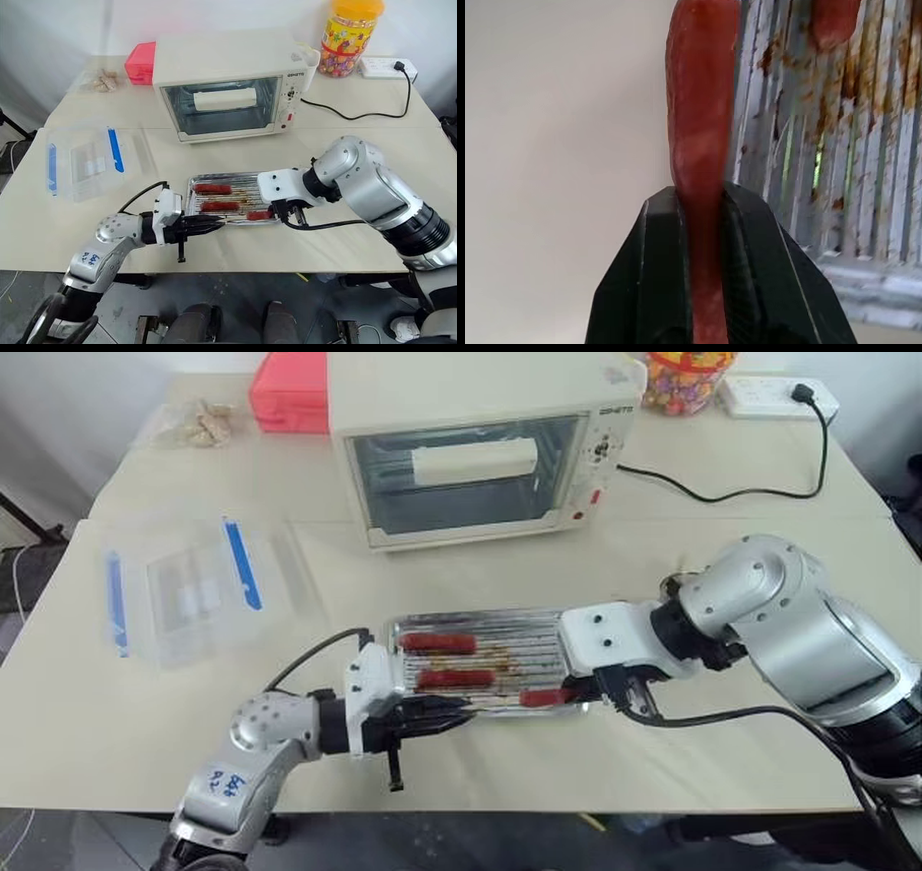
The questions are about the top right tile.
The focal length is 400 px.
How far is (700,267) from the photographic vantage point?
0.090m

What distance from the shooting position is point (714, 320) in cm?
9.4

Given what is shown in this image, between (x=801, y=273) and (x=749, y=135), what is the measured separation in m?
0.106

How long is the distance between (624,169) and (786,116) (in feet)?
0.230

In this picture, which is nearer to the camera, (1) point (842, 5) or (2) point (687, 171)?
(2) point (687, 171)

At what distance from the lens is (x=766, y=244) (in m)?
0.070

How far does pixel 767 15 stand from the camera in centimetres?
16.8

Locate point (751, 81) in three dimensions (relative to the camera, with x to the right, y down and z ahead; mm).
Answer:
(24, -37, 167)

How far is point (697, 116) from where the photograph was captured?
3.29 inches

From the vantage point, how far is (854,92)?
0.549 ft

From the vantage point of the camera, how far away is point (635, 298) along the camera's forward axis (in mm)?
62

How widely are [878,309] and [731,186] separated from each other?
0.113m

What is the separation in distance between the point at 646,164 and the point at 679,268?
10.4 cm

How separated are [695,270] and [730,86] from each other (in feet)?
0.134

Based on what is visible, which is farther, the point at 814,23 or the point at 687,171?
the point at 814,23

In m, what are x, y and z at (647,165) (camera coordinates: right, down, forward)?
(-0.019, -0.003, 0.166)

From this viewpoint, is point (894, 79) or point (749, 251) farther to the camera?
point (894, 79)

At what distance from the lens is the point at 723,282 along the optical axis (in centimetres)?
8.6

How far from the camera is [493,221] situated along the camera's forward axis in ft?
0.515

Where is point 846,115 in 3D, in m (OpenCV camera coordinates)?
(0.063, -0.023, 0.167)

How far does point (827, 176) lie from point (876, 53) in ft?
0.180
